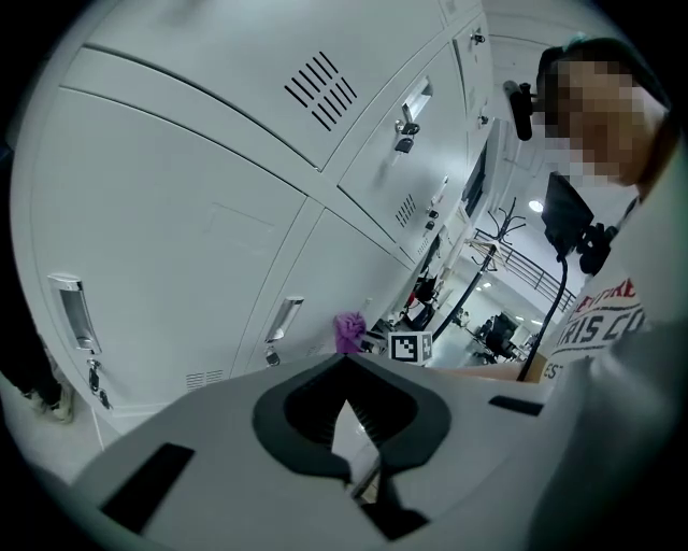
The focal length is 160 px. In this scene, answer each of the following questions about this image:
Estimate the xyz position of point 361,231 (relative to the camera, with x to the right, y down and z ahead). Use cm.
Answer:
(3.1, -7.5, 28.3)

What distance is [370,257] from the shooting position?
0.356 metres

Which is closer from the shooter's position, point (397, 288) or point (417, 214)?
point (417, 214)

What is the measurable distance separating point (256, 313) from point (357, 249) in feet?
0.675

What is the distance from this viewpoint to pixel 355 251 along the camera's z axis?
303mm

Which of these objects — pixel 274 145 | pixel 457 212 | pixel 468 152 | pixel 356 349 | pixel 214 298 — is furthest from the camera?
pixel 457 212

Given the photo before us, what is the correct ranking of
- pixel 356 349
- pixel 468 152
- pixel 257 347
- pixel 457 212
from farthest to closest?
pixel 457 212
pixel 468 152
pixel 356 349
pixel 257 347

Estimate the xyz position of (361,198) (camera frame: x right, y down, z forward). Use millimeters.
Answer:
(27, -116, 236)

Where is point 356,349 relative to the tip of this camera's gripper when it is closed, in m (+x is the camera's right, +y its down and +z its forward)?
(0.021, 0.129, 0.264)

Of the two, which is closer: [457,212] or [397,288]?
[397,288]

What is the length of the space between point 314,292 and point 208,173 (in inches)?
9.06

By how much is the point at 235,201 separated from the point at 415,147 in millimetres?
314

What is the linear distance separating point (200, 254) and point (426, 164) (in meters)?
0.432

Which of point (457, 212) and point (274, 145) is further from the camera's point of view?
point (457, 212)

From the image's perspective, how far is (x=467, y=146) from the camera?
40.8 centimetres

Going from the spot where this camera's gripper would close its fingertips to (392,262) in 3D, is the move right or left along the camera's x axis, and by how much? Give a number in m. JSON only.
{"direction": "right", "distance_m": 0.134}

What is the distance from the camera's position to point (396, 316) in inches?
55.77

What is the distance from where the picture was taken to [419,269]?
3.877 ft

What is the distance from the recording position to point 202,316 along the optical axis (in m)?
0.159

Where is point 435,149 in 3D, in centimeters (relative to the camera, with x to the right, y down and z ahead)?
(21.2, -29.0, 29.2)

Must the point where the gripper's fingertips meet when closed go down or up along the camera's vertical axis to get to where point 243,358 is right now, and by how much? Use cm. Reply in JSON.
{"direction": "down", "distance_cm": 10.3}

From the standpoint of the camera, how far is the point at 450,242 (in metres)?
1.295

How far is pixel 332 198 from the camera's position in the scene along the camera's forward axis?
20.1 cm

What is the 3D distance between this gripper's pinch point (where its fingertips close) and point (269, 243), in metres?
0.145

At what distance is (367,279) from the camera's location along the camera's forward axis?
0.408m

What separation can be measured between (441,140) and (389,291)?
50.6 centimetres

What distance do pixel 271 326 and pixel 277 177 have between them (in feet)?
0.750
